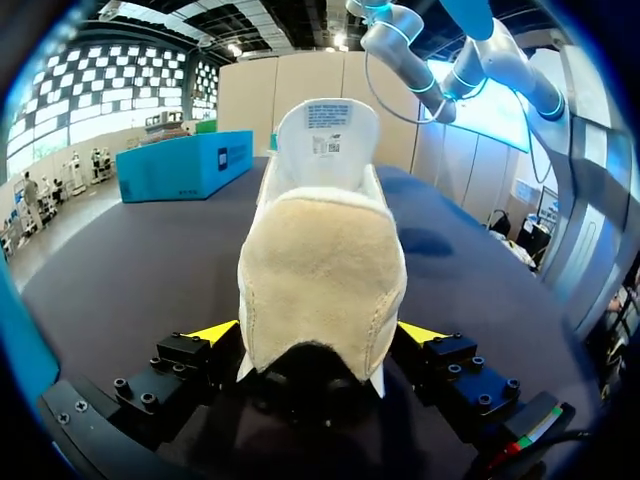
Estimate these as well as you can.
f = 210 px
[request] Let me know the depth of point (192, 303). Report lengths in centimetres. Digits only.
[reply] 16.4
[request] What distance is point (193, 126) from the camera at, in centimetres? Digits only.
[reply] 353.4
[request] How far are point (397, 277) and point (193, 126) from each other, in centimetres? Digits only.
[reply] 516.7
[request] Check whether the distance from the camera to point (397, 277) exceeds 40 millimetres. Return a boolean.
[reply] True
